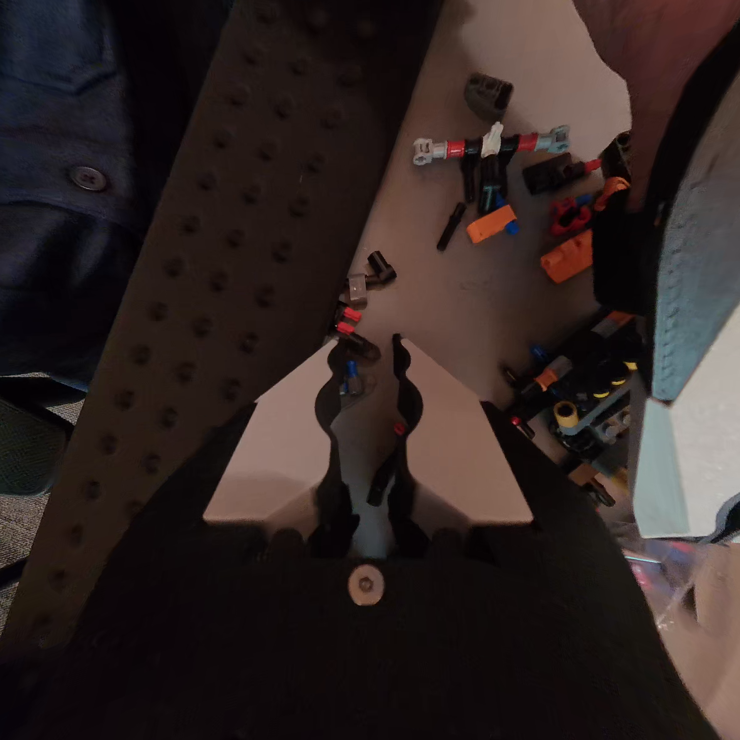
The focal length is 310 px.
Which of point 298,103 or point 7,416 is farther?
point 7,416

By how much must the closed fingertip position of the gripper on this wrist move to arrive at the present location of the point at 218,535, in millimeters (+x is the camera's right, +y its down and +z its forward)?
(-30, 47, -92)

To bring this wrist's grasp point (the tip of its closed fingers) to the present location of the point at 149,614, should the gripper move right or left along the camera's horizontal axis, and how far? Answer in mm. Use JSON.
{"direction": "left", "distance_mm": 35}

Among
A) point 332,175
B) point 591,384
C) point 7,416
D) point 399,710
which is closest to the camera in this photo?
point 399,710

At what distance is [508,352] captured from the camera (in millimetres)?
152

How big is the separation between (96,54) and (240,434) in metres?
0.222

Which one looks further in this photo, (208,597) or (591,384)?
(591,384)

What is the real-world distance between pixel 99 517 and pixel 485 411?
17.2 centimetres

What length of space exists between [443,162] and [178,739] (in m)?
0.202

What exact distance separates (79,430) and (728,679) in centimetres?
31.2

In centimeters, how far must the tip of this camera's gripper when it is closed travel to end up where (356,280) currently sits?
3.1

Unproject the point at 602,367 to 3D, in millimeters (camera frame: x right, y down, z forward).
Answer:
(90, -1, 121)

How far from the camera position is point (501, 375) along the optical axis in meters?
0.152

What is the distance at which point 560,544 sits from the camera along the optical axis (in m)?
0.059

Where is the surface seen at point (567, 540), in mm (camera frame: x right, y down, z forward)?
(38, 33, 60)

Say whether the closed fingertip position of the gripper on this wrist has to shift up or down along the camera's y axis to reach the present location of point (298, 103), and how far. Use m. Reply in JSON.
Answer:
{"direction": "up", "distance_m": 0.109}

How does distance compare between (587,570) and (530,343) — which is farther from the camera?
(530,343)

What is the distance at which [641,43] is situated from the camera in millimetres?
64

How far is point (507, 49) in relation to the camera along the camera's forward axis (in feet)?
0.522

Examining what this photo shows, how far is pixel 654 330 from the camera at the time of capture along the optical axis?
0.184 feet

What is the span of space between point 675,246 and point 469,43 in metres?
0.188

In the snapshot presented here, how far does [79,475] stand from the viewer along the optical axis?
143 mm

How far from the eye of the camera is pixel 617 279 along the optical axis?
0.083 m

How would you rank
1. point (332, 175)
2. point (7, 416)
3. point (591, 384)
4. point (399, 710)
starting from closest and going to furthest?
point (399, 710) < point (591, 384) < point (332, 175) < point (7, 416)

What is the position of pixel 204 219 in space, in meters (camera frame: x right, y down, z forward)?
(-0.077, -0.070, 0.145)

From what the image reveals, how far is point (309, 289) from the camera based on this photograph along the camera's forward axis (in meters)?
0.142

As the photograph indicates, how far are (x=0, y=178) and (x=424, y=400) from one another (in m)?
0.216
